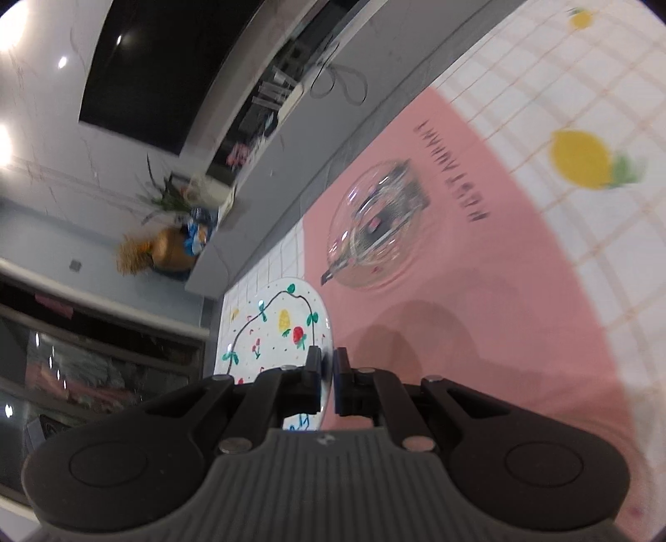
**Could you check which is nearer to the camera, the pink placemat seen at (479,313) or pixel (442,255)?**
the pink placemat seen at (479,313)

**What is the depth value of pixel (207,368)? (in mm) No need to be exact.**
approx. 2198 mm

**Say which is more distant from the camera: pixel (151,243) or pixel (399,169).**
pixel (151,243)

